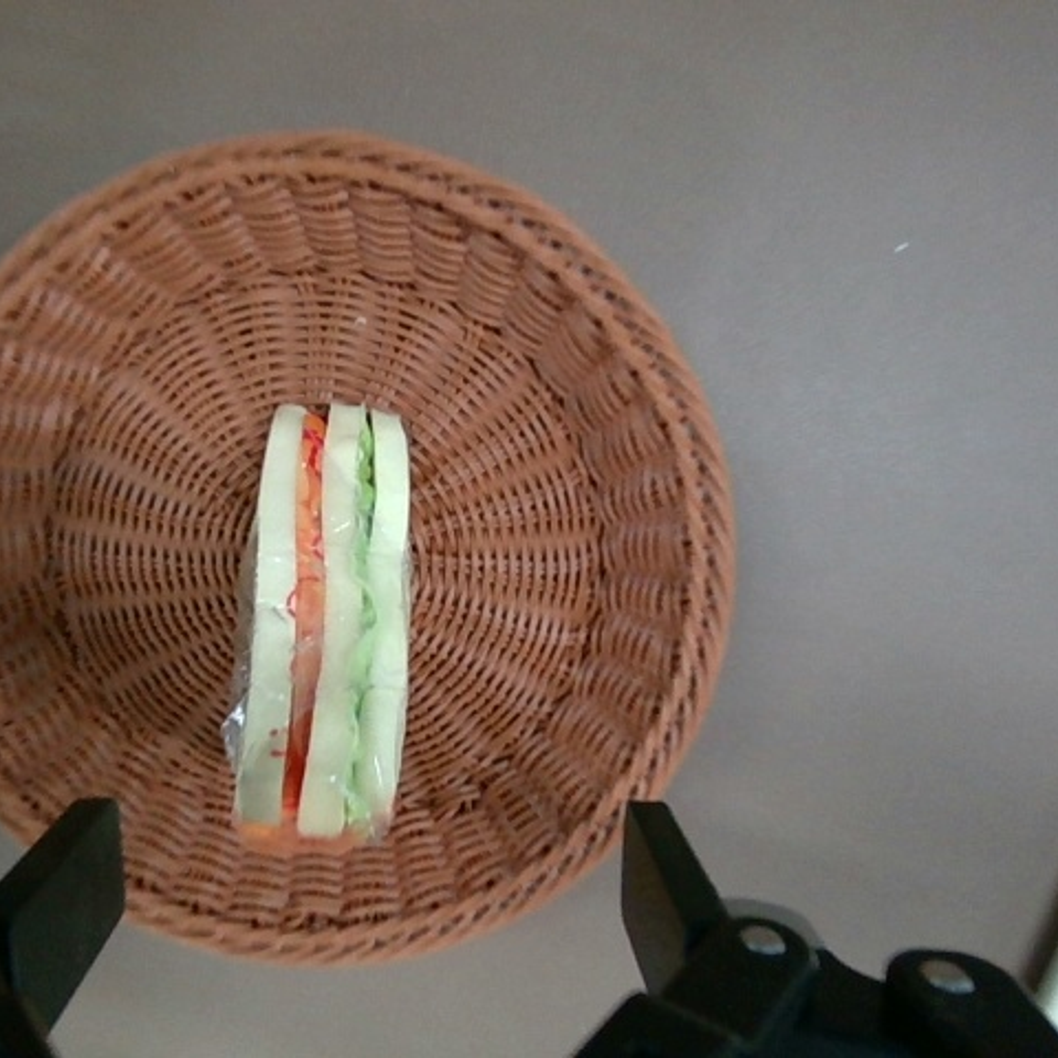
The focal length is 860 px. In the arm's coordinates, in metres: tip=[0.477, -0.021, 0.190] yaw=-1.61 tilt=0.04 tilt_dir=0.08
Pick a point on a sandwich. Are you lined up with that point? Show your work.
Sandwich: pixel (320, 629)
Going straight down, the gripper lands at: (402, 674)
Offset right in the image ≈ -0.025 m
Offset up in the image ≈ 0.015 m
Image right, in the arm's axes = (cos(yaw), sin(yaw)) = (cos(-1.61), sin(-1.61)) = (-0.039, -0.999)
Image up, in the arm's axes = (-sin(yaw), cos(yaw)) = (0.999, -0.039)
Move = offset right × image right + offset up × image up = -0.025 × (-0.039, -0.999) + 0.015 × (0.999, -0.039) = (0.016, 0.024) m
Target = tip + move = (0.477, -0.021) + (0.016, 0.024) = (0.493, 0.003) m
Length of the move = √(0.016² + 0.024²) = 0.029 m
Lined up (within 0.02 m)? 0.029 ≥ 0.02, so no
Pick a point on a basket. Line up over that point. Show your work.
Basket: pixel (20, 532)
Going straight down, the gripper lands at: (402, 674)
Offset right in the image ≈ -0.149 m
Offset up in the image ≈ 0.037 m
Image right, in the arm's axes = (cos(yaw), sin(yaw)) = (cos(-1.61), sin(-1.61)) = (-0.039, -0.999)
Image up, in the arm's axes = (-sin(yaw), cos(yaw)) = (0.999, -0.039)
Move = offset right × image right + offset up × image up = -0.149 × (-0.039, -0.999) + 0.037 × (0.999, -0.039) = (0.043, 0.147) m
Target = tip + move = (0.477, -0.021) + (0.043, 0.147) = (0.520, 0.126) m
Length of the move = √(0.043² + 0.147²) = 0.153 m
Lined up to begin with (within 0.02 m)? 0.153 ≥ 0.02, so no
